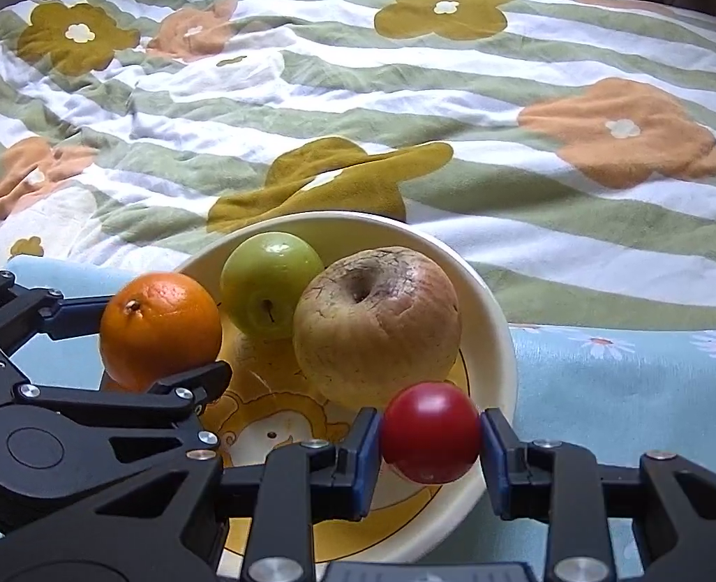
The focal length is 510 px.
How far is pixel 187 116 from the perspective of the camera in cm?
84.7

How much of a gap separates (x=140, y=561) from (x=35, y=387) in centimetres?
12.4

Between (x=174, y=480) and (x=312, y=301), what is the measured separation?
5.38 inches

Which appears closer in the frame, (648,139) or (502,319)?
(502,319)

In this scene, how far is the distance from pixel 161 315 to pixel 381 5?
96.5cm

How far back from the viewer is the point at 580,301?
18.91 inches

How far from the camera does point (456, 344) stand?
213mm

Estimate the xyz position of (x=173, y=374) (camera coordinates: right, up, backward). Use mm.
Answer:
(-82, -36, -218)

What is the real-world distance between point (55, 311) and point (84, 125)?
89.1 cm

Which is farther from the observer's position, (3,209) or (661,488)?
(3,209)

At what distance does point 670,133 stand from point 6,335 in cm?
74.9

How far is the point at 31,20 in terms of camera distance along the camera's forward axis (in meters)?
0.957

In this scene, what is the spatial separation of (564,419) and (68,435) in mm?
208

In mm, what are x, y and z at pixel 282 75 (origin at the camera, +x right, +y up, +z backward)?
(-140, 378, -862)

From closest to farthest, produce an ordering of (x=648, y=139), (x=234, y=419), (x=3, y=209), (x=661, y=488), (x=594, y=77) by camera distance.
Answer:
(x=661, y=488)
(x=234, y=419)
(x=648, y=139)
(x=594, y=77)
(x=3, y=209)

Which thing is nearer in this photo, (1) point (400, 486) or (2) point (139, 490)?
(2) point (139, 490)

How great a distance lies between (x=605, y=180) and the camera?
0.568 metres

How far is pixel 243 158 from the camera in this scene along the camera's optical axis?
0.736 meters

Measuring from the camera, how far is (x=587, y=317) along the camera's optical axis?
0.468m

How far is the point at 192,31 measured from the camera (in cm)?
108.2

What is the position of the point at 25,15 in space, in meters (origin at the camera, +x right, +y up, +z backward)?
(-0.846, 0.667, -0.953)

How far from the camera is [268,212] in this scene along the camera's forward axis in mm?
619

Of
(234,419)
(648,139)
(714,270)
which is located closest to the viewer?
(234,419)
